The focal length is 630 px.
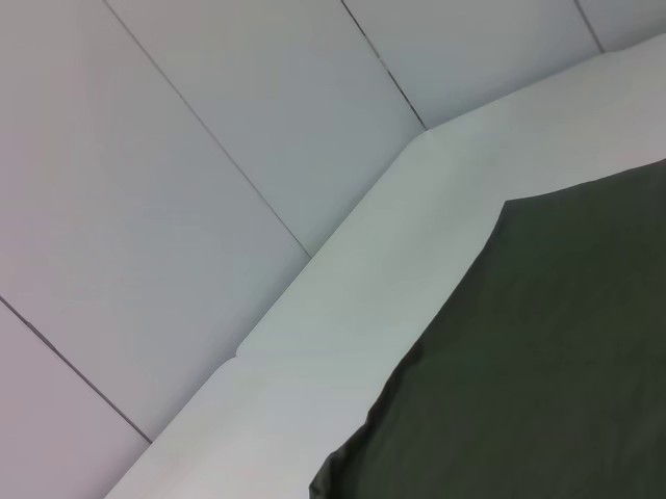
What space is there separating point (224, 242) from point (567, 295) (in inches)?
23.06

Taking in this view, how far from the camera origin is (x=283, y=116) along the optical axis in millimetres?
1065

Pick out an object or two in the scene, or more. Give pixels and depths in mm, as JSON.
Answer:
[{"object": "shirt", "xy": [541, 353], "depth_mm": 483}, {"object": "pale tiled wall", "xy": [208, 124], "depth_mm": 980}]

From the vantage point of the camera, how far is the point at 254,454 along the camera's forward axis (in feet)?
2.115

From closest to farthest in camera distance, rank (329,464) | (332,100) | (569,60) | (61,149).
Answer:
(329,464)
(61,149)
(569,60)
(332,100)

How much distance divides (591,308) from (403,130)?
79.2 centimetres

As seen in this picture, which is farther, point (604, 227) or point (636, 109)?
point (636, 109)

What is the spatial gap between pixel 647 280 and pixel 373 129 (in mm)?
770

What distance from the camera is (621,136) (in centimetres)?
68.9

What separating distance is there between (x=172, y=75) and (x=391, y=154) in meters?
0.444

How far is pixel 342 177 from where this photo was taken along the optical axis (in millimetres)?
1135

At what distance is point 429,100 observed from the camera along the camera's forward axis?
46.46 inches

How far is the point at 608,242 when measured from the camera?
1.794 ft

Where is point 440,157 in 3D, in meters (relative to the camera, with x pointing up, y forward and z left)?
(0.157, 1.041, -0.168)

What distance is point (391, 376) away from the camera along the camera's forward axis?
58.2cm

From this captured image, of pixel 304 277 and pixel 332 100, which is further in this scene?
pixel 332 100

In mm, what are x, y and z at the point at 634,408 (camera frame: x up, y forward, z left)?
(-95, 388, -180)

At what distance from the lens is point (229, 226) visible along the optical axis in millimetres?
986
